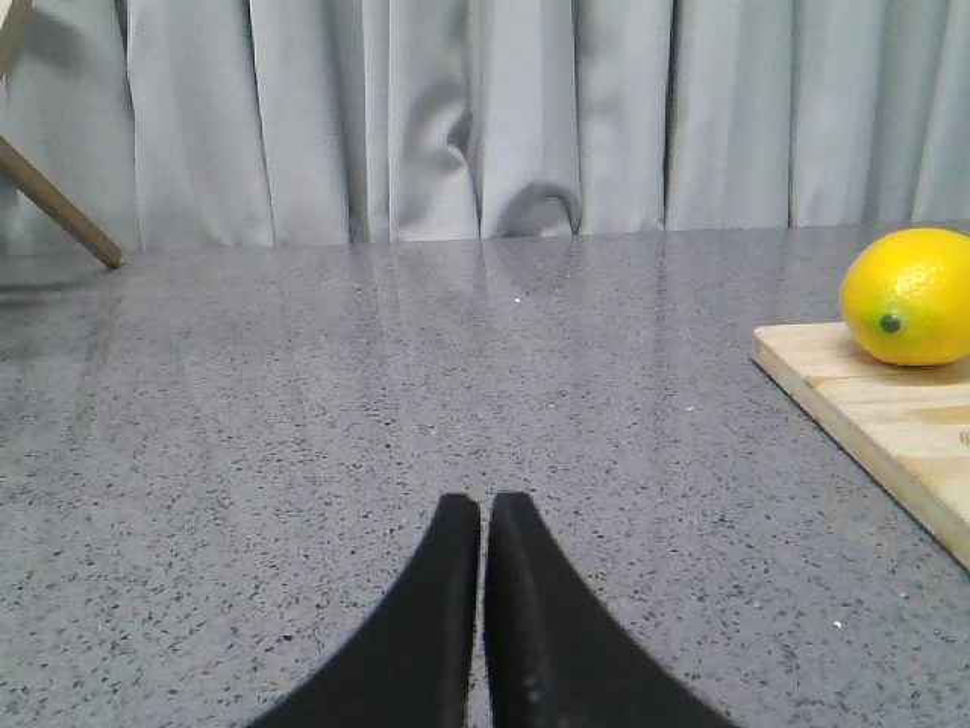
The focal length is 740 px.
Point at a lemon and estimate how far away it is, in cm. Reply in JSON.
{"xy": [908, 296], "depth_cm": 32.7}
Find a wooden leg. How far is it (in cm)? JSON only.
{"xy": [61, 205], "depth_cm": 59.6}
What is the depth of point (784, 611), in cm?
23.4
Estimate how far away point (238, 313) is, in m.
0.542
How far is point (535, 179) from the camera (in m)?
0.702
